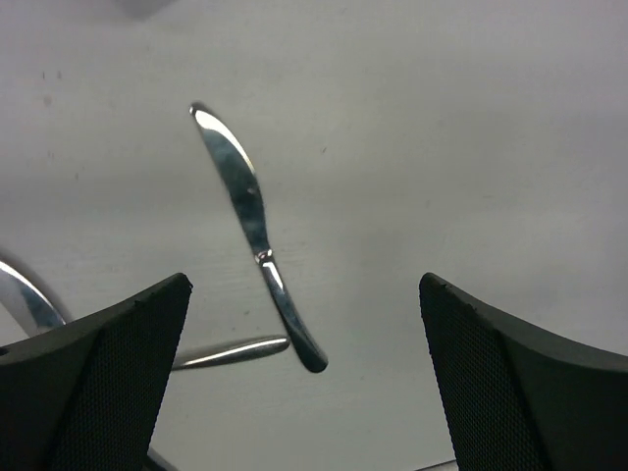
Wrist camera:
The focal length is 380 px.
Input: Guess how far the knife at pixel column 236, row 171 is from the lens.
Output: About 26.4 centimetres
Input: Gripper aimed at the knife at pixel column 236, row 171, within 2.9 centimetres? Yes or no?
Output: No
